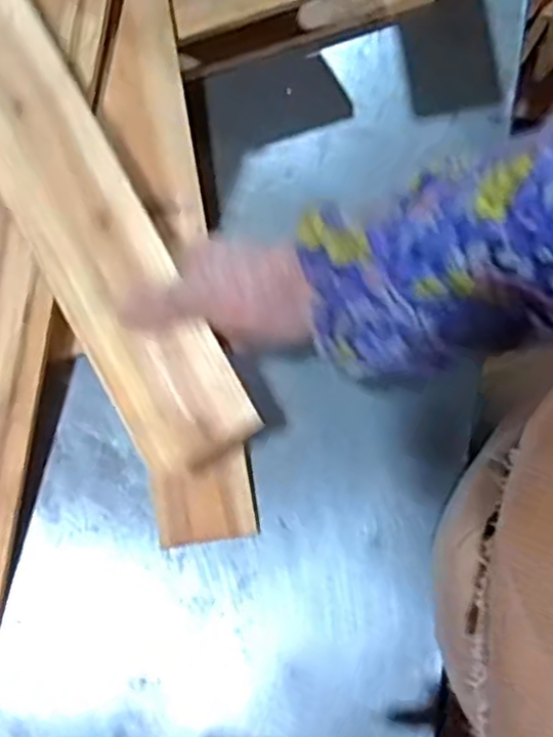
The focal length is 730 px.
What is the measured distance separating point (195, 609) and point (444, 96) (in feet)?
1.651

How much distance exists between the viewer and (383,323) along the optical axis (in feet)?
1.475

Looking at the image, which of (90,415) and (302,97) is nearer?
(90,415)

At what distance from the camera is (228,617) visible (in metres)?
0.572

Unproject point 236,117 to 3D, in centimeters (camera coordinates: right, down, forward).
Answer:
(-4.1, -23.2, 69.5)

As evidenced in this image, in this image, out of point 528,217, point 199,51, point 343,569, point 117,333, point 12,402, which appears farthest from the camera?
point 199,51

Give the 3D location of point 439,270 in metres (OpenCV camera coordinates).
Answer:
(0.090, -0.054, 0.436)

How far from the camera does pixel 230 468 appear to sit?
22.17 inches

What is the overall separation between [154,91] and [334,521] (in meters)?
0.370

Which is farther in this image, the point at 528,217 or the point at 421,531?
the point at 421,531

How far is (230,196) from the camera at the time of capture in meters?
0.660

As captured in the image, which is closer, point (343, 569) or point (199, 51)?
point (343, 569)

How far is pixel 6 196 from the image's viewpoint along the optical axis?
46.3 centimetres

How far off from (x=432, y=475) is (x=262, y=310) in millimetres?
239

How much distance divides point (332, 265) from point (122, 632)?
0.333 meters

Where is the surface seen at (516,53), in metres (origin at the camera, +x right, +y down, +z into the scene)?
(0.213, -0.285, 0.725)

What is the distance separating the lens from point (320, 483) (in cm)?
60.6

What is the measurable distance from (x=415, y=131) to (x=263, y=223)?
0.157 meters

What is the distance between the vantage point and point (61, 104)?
47.0cm

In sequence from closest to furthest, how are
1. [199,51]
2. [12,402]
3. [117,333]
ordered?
[117,333] < [12,402] < [199,51]

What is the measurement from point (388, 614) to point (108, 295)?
0.338 metres

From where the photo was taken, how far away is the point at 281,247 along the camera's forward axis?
65.3 cm

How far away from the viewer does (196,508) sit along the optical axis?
558 mm
